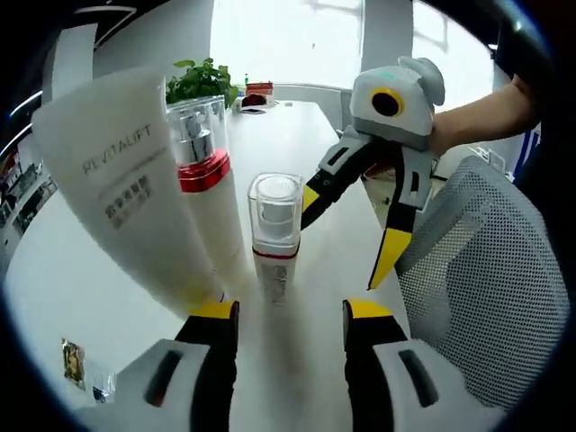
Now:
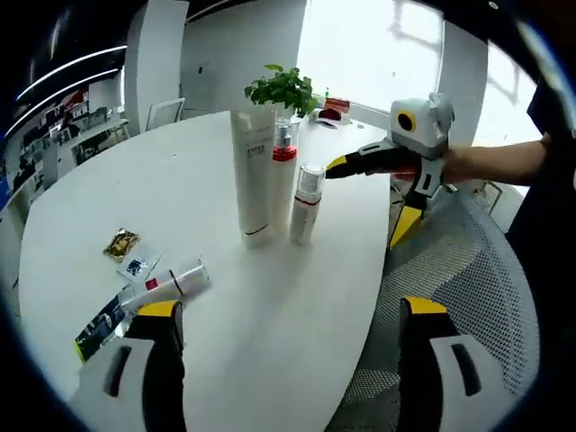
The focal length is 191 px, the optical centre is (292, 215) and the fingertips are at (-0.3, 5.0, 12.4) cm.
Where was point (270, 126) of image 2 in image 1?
[152, 122]
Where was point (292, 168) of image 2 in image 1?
[228, 193]
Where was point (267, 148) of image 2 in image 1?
[158, 177]
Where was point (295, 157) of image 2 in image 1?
[229, 171]
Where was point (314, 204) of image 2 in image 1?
[294, 256]
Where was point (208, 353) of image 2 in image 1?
out of view
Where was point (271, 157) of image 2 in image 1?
[178, 188]
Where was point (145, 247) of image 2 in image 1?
[95, 366]
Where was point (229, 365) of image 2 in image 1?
out of view
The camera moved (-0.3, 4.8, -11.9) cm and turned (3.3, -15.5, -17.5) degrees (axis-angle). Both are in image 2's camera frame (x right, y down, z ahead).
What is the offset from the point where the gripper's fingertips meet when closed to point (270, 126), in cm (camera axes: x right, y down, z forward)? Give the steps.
Same point in image 1: (152, 122)
Lens distortion: too large to triangulate
Depth by eye ≈ 18.6 cm
Right of the camera ≈ -2.3 cm
Down from the camera ≈ -9.4 cm
From the fingertips = (right, down, depth) - fingertips = (-2.3, -9.4, 18.6) - (-0.3, 5.0, 12.4) = (-2.0, -14.4, 6.2) cm
If I closed now, would that point be between the fingertips? no
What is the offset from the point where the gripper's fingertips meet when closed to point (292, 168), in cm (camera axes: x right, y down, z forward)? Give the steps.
Same point in image 1: (228, 193)
Lens distortion: small
Corrected for the turn = (228, 193) rotated by (-3.3, 15.5, 17.5) degrees = (289, 195)
Shift in y = 195 - 168 = 27 px
Pixels from centre = 195 - 215 = -20 px
Depth = (focal length * move down - pixels from centre * move ahead) / shift = (191 * 4.8 - (-20) * (-11.9)) / 27 = (916.8 - 238) / 27 = 678.8 / 27 = 25.1 cm
Right of the camera ≈ -0.1 cm
Down from the camera ≈ -6.3 cm
From the fingertips = (right, down, depth) - fingertips = (-0.1, -6.3, 25.1) - (-0.3, 5.0, 12.4) = (0.2, -11.3, 12.7) cm
If I closed now, would that point be between the fingertips? no
